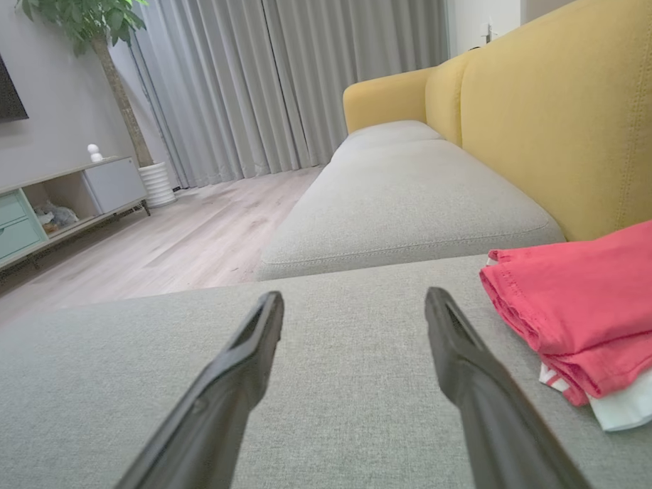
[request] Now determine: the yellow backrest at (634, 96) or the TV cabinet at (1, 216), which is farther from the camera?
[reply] the TV cabinet
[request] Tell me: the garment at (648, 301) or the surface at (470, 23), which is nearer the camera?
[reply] the garment at (648, 301)
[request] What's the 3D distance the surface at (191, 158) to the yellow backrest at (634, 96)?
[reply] ~404 cm
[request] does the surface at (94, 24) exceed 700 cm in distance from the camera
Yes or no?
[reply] no
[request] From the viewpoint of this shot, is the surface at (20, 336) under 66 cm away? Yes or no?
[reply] yes
